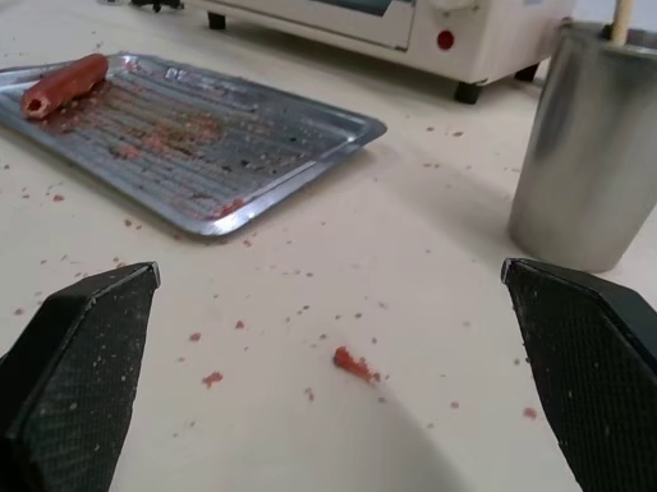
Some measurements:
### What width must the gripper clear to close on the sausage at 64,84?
2.1 centimetres

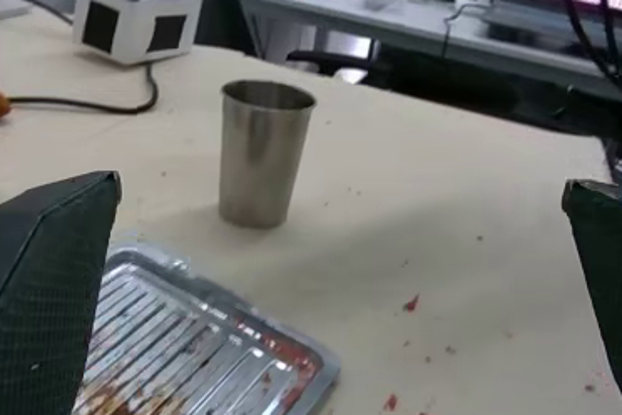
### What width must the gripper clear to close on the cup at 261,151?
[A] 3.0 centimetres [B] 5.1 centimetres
[B]

